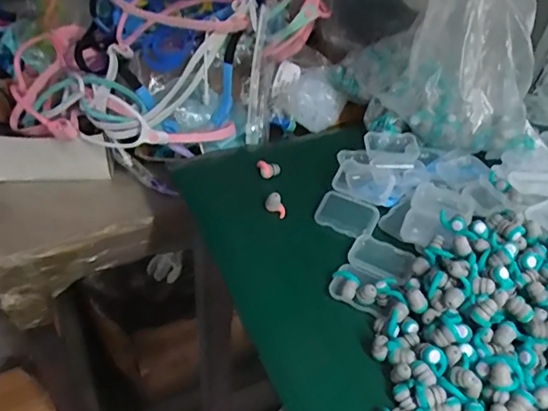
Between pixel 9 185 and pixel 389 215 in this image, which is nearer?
pixel 389 215

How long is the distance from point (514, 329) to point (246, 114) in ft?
1.169

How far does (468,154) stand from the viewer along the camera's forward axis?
0.544m

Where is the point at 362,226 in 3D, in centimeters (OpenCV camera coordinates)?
(8.1, 1.9, 47.3)

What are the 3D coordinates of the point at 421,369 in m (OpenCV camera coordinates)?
(0.103, 0.114, 0.362)

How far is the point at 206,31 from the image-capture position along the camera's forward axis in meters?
0.557

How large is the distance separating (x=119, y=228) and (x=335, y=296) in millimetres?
268

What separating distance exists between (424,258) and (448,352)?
0.088 m

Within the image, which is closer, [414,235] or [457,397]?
[457,397]

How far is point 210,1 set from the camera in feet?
2.055

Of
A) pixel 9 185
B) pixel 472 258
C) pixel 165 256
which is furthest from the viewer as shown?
pixel 165 256

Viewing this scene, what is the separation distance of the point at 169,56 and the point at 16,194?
9.40 inches

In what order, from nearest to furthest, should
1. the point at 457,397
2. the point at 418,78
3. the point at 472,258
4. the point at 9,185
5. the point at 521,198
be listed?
1. the point at 457,397
2. the point at 472,258
3. the point at 521,198
4. the point at 418,78
5. the point at 9,185

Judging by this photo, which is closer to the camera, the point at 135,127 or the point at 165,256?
the point at 135,127

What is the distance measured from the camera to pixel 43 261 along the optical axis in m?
0.550

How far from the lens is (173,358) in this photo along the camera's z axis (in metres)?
0.986

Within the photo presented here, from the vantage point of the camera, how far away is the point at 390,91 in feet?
1.778

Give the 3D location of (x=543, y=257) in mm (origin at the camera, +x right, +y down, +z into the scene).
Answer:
(214, 42, 414)

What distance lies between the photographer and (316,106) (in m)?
0.624

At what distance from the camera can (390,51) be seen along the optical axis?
0.610m

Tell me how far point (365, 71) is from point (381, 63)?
2.1 cm

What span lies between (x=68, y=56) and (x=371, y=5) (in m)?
0.370

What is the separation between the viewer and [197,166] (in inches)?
22.26
